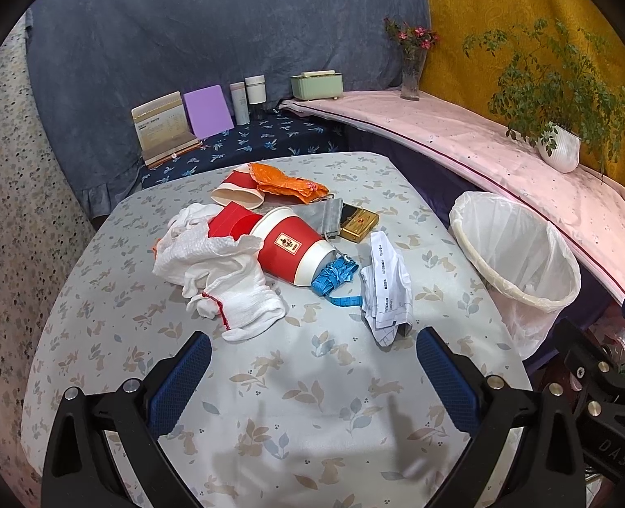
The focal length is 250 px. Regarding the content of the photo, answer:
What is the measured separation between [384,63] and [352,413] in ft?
4.572

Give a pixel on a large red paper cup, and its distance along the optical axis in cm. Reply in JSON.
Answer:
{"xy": [294, 253], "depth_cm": 25.8}

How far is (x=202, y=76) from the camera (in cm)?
75.1

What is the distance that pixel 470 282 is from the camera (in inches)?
9.73

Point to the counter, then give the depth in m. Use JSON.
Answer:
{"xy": [311, 400], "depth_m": 0.182}

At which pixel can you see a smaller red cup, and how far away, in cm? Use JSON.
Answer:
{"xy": [237, 189], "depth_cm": 36.8}

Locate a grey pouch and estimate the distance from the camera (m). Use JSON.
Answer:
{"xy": [325, 216], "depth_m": 0.325}

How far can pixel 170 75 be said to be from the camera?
26.23 inches

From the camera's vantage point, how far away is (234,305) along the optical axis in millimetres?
232

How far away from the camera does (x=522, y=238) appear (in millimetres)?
358

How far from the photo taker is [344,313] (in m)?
0.244

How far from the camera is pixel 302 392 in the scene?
0.188 meters

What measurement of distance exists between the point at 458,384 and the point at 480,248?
463mm

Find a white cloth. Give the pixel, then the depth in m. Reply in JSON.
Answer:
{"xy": [225, 277], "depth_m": 0.226}

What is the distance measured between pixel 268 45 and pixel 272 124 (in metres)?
0.375

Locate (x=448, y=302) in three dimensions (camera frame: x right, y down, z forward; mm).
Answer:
(145, 51, 238)

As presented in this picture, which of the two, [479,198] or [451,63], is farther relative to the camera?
[451,63]

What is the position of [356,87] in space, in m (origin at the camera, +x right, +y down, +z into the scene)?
(0.216, -0.825, 1.043)

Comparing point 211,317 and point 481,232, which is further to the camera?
point 481,232

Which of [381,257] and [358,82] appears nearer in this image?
[381,257]

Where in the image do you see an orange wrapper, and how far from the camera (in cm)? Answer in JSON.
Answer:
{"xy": [286, 185], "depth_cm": 34.8}

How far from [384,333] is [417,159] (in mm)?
628

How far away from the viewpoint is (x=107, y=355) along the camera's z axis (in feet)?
0.681
